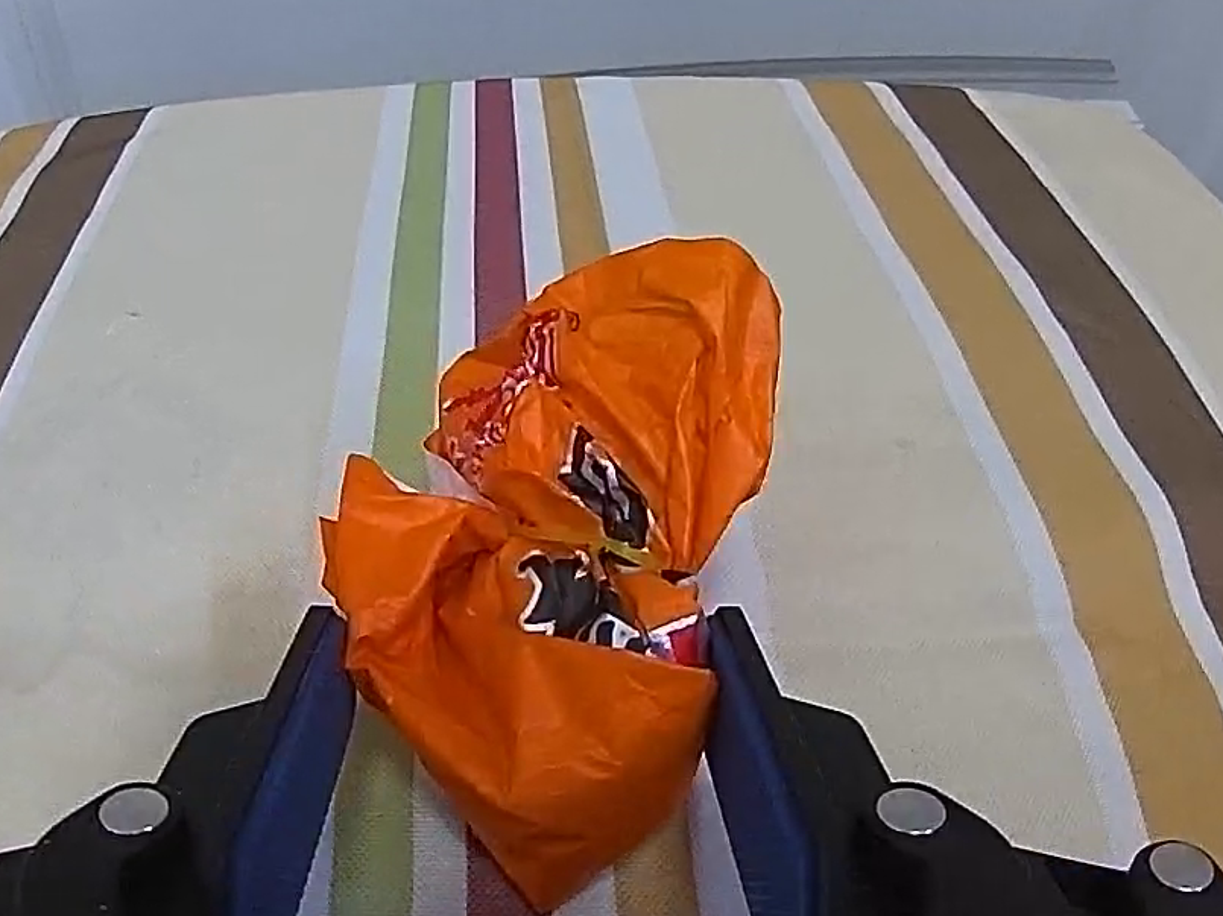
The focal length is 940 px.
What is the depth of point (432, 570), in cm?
11.7
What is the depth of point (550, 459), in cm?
12.1
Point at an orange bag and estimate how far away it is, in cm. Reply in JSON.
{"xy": [529, 631], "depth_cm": 10.8}
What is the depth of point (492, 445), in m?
0.126
